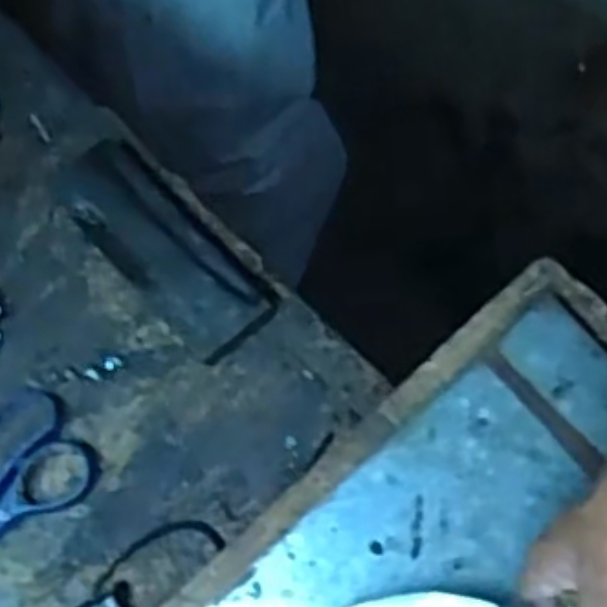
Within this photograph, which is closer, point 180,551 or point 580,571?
point 580,571

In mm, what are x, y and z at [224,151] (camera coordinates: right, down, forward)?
(-87, -173, 1253)

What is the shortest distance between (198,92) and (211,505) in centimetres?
71.1

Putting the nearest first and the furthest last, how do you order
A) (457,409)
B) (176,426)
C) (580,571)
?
(580,571), (457,409), (176,426)

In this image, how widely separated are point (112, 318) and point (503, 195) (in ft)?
3.323

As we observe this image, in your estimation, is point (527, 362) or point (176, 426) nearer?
point (527, 362)

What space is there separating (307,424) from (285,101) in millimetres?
751

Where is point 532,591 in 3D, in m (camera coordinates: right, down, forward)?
(0.111, 0.140, 0.479)

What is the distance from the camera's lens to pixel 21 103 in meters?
0.701

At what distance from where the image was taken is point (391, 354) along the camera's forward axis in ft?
5.020

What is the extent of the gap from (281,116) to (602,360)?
0.797m

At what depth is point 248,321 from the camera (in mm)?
601

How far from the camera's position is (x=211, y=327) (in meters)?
0.602

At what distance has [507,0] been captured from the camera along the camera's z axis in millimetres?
1653

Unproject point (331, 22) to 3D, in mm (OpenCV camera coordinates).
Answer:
(48, -423, 1651)

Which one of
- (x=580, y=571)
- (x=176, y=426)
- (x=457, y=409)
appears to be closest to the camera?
(x=580, y=571)

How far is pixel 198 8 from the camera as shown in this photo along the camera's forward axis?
1.161 meters

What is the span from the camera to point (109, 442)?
0.602 m

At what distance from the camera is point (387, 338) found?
1.531 m

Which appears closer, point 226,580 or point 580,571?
point 580,571

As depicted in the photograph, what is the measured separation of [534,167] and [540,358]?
1.072 meters

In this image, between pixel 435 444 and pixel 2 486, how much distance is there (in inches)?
9.60

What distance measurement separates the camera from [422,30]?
166.8 cm
